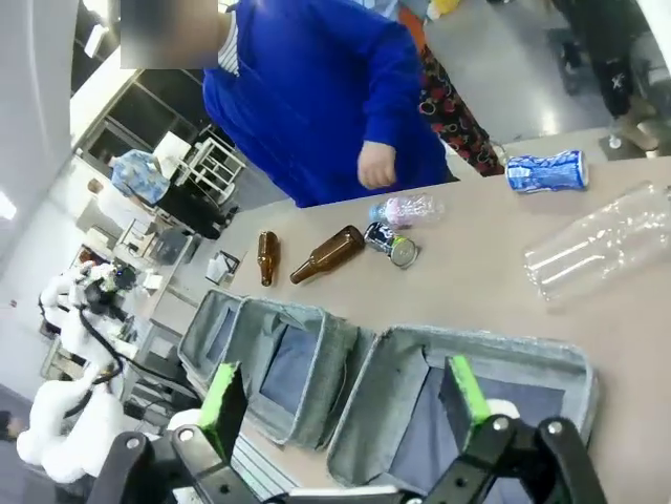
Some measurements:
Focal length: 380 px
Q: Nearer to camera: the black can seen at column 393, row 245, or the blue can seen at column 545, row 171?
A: blue can
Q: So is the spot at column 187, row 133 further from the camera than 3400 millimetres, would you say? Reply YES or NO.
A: YES
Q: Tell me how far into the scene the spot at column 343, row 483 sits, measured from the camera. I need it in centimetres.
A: 40.9
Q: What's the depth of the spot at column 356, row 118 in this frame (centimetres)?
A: 81.5
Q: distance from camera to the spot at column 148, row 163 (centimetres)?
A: 416.3
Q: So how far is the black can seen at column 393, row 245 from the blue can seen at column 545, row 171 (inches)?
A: 10.8
